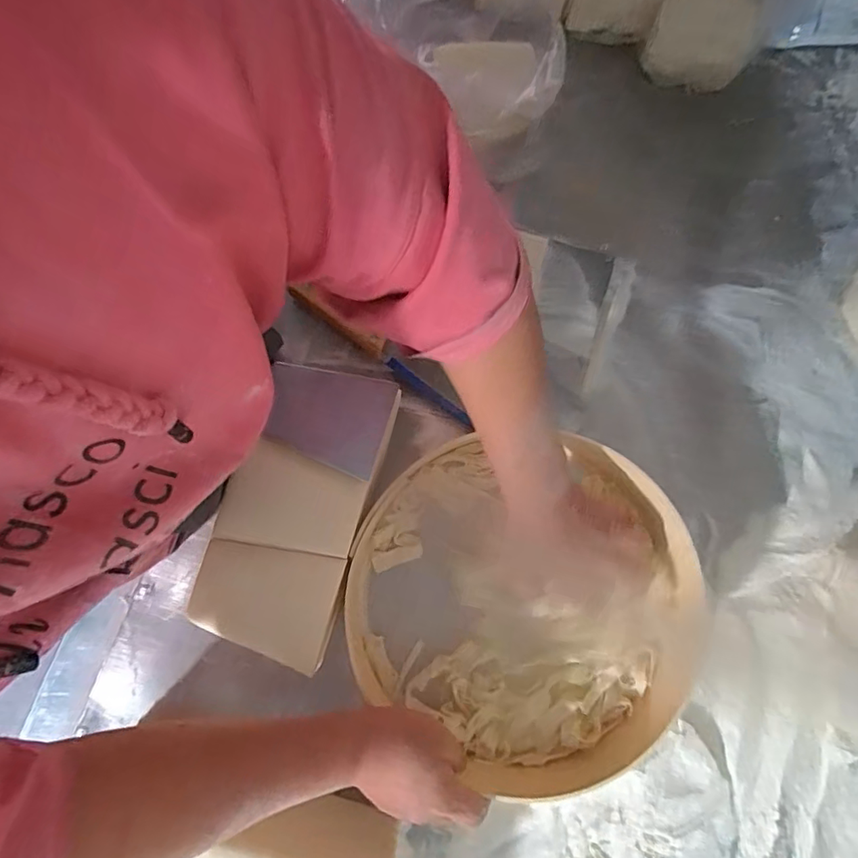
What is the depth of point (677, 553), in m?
0.42
